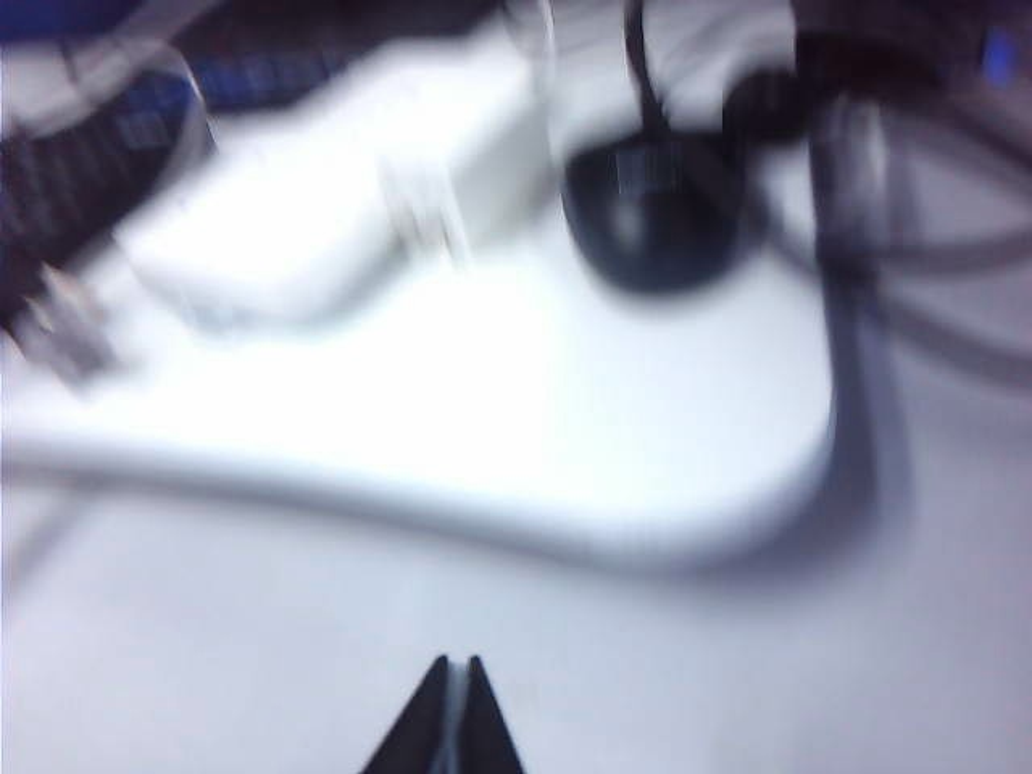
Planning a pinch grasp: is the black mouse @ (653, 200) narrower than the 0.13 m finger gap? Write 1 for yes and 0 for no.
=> 1
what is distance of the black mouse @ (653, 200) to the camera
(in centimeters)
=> 22.8 cm.
